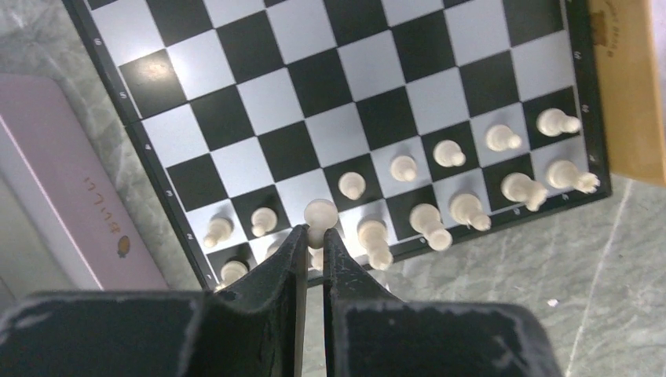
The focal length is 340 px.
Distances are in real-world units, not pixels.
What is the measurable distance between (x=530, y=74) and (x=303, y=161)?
0.474ft

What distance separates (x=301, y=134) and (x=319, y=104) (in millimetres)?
21

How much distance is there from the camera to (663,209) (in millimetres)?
235

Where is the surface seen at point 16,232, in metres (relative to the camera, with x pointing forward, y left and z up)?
(0.245, 0.230, -0.031)

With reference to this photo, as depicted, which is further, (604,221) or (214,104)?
(604,221)

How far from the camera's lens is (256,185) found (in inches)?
8.56

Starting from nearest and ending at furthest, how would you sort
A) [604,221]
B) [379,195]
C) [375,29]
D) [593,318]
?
[375,29] < [379,195] < [604,221] < [593,318]

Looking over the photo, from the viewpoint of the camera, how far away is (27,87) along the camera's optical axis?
0.641ft

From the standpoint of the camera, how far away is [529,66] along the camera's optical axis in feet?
0.64

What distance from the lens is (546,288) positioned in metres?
0.25

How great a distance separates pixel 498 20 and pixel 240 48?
148 millimetres

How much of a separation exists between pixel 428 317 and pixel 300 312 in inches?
1.90

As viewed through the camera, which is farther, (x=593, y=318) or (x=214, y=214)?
(x=593, y=318)

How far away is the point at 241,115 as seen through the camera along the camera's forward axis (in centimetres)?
20.6

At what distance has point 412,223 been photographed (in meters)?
0.22

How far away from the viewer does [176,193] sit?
0.724 ft

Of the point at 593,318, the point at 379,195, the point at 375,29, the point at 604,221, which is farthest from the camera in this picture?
the point at 593,318

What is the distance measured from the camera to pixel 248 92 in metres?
0.20

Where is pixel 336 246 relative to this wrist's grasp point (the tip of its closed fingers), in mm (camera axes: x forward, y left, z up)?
(-35, -8, -1)

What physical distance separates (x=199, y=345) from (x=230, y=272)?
0.678 ft

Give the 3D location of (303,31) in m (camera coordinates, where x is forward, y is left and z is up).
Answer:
(0.193, 0.016, 0.091)

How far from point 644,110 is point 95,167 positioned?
0.33 meters

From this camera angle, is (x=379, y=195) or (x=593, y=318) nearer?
(x=379, y=195)

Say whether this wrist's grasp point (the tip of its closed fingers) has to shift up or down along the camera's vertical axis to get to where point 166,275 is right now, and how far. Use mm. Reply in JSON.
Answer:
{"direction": "down", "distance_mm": 46}

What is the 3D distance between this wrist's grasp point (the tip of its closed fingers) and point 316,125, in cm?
8.1

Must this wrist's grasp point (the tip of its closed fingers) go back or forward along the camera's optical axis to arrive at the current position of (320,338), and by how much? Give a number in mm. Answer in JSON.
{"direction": "back", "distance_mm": 101}

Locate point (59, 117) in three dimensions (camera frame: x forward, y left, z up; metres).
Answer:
(0.210, 0.171, 0.046)
